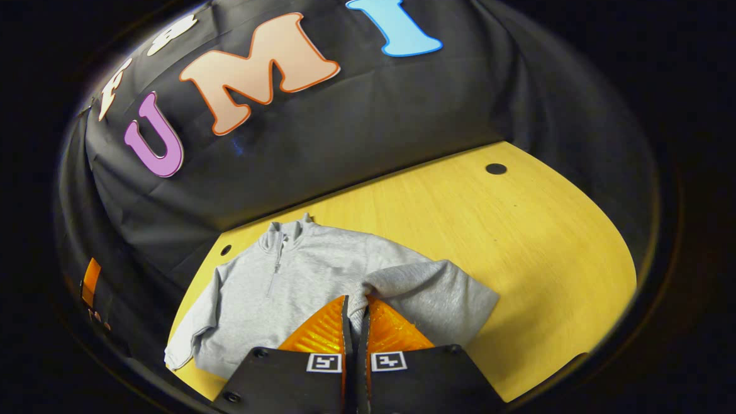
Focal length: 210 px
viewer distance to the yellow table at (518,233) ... 27 cm
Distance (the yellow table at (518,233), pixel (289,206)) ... 64 cm
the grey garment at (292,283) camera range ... 34 cm
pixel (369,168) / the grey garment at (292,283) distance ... 39 cm
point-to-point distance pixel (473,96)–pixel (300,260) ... 66 cm
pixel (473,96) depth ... 44 cm
